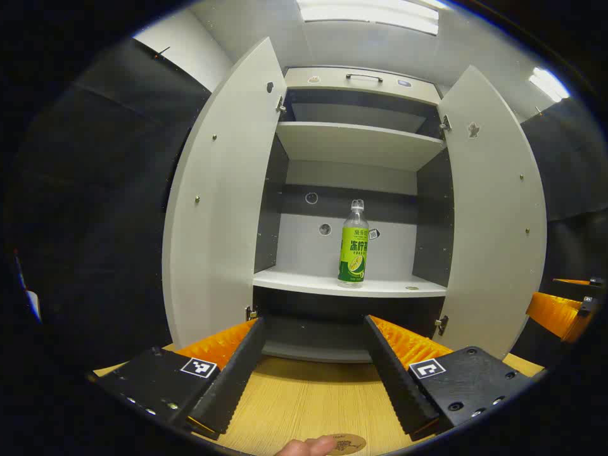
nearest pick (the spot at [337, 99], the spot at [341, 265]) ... The spot at [341, 265].
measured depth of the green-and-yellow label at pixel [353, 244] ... 16.3 inches.
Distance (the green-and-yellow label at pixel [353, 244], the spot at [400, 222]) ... 12.8 inches.
